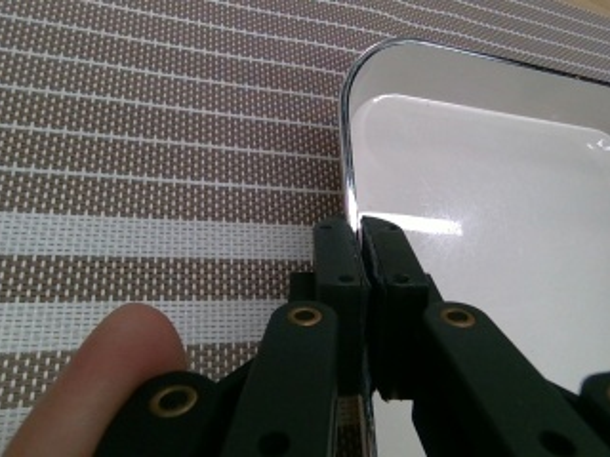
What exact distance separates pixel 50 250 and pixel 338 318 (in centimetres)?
7.6

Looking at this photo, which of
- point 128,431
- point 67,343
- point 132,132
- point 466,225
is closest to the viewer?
point 128,431

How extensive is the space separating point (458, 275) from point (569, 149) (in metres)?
0.100

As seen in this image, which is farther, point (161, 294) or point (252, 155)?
point (252, 155)

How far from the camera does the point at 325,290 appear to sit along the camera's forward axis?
76mm

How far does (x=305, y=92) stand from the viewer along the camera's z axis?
0.151 m

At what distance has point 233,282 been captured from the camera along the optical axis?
11.5 cm

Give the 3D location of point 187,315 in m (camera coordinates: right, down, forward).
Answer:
(-0.030, 0.023, 0.108)

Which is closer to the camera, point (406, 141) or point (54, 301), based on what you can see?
point (54, 301)

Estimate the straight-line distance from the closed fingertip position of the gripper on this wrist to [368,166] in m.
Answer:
0.039

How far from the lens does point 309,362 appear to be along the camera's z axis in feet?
0.200

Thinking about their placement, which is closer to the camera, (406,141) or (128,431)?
(128,431)

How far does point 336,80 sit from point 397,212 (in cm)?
6.0

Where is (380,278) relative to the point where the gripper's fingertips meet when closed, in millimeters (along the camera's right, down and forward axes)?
(1, 3, -33)

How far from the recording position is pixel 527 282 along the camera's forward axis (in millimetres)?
142

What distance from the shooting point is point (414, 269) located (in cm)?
8.1

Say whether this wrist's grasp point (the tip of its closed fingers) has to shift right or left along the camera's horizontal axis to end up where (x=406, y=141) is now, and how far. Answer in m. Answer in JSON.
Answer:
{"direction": "right", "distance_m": 0.025}

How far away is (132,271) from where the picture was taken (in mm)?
108

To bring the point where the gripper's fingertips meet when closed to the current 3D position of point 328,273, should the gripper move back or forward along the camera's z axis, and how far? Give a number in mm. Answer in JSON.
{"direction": "back", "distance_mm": 33}

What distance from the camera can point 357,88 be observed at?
0.145 m

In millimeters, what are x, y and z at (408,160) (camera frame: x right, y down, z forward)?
(38, -25, 149)

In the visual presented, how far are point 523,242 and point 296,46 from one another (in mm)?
114

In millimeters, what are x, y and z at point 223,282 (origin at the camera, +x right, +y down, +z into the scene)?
(-22, 15, 114)

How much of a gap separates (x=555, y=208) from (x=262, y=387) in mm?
157

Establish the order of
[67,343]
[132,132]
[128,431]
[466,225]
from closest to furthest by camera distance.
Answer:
[128,431], [67,343], [132,132], [466,225]

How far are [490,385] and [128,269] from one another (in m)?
0.089

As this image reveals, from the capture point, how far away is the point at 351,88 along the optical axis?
13.6 centimetres
